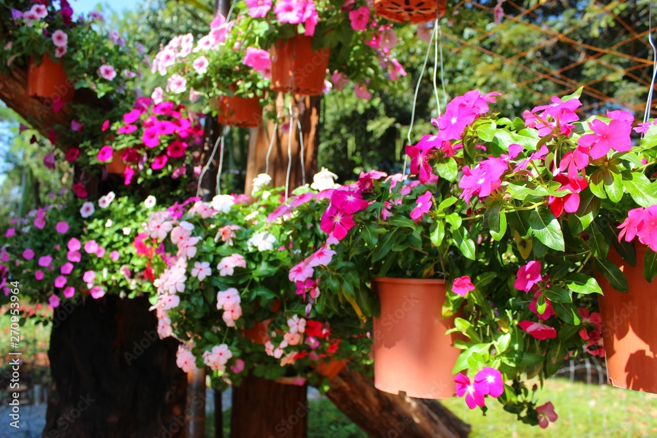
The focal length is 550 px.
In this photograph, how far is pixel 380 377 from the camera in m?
1.18

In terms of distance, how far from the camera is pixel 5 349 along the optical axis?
525cm

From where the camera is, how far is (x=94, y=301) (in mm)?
2359

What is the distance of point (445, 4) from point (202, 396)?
6.39ft

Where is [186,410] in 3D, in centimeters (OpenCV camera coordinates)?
(-66, 88, 254)

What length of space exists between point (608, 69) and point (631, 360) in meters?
4.74

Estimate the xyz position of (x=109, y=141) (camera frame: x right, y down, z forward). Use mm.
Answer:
(-902, -319, 2262)

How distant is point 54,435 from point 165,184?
119cm

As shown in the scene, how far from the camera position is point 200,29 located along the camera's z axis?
4.59 metres

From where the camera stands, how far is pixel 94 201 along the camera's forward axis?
7.46 feet

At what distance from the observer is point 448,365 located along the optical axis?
111 centimetres

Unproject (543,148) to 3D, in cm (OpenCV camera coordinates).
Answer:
(33, -11, 85)

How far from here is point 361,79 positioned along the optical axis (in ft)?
6.84

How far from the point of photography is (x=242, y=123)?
2105mm

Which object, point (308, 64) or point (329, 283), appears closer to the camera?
point (329, 283)

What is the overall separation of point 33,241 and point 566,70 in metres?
5.24

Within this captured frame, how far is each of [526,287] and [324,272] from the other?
1.33ft

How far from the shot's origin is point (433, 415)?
9.11 ft

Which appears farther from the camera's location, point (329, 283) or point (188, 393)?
point (188, 393)

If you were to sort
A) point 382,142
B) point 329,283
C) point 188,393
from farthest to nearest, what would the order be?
point 382,142 → point 188,393 → point 329,283

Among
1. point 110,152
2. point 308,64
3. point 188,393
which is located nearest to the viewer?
point 308,64

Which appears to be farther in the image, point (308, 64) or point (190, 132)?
point (190, 132)

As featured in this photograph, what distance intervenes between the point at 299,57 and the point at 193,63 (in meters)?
0.42
